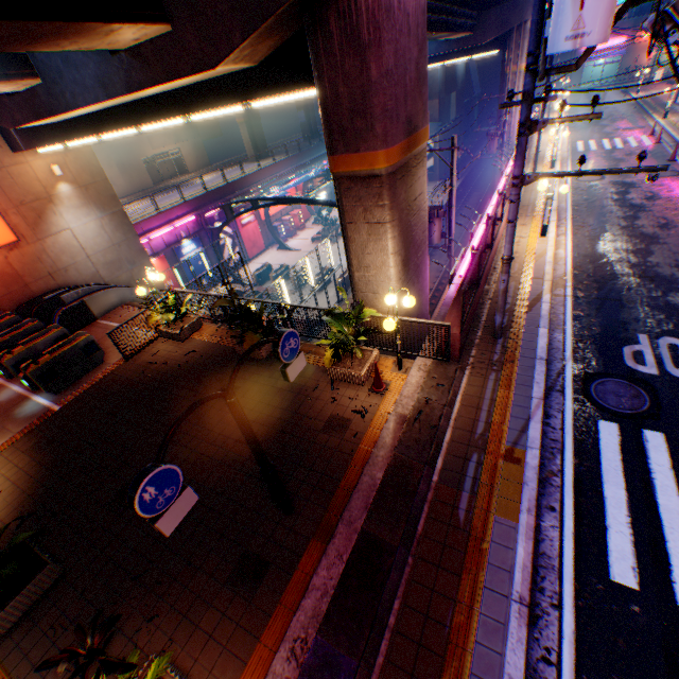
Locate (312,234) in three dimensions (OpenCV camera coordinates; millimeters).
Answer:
(-2956, -11418, 37094)

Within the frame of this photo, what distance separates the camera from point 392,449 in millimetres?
6953

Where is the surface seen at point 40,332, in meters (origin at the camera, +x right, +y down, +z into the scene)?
(-10.16, -0.23, 11.55)

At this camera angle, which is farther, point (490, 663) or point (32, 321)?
point (32, 321)

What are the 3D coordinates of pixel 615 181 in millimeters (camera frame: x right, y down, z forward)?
(14679, -8368, 18031)

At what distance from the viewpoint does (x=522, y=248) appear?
13406 mm

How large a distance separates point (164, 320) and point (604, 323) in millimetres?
13520

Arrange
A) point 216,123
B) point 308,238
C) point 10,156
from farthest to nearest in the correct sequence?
point 216,123 → point 308,238 → point 10,156

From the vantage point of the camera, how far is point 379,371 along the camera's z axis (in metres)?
8.93

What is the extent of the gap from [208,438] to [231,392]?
4.36 metres

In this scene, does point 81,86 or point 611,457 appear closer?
point 611,457

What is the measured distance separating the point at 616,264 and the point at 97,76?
16414 millimetres

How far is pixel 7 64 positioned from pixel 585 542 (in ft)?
54.1

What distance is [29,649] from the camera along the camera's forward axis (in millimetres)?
5297

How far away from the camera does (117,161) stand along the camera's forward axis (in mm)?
40656

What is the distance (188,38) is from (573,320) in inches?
458

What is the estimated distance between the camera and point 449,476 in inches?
257

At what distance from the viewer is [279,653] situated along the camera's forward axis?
4699mm

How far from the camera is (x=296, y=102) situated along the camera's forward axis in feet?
170

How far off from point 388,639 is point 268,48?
10.9 meters

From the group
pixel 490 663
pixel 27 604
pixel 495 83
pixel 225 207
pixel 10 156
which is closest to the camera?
pixel 490 663

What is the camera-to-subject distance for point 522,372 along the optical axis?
27.2ft

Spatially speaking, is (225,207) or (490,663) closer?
(490,663)
